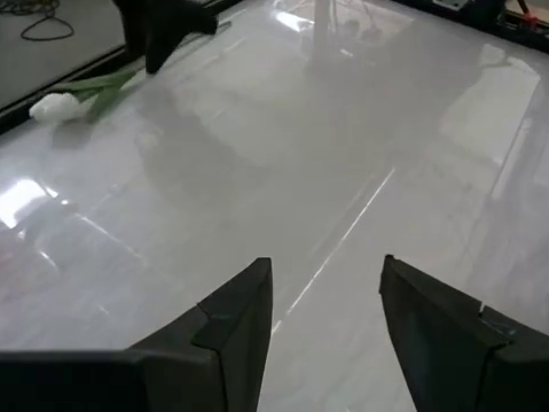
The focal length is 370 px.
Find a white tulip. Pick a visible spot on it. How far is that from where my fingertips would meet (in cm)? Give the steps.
Where the fingertips would meet: pixel (330, 274), depth ≈ 11.0 cm
White tulip: pixel (59, 108), depth ≈ 42.3 cm
Forward = object depth - fingertip depth = 42.3 - 11.0 = 31.3 cm
Right of the fingertips ≈ -28.2 cm
Down from the fingertips ≈ -13.4 cm
Total distance = √(forward² + right² + down²) = √(31.3² + (-28.2)² + (-13.4)²) = 44.2 cm
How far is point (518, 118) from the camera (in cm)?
49.5
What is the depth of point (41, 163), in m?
0.39
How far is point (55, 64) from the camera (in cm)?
191.7
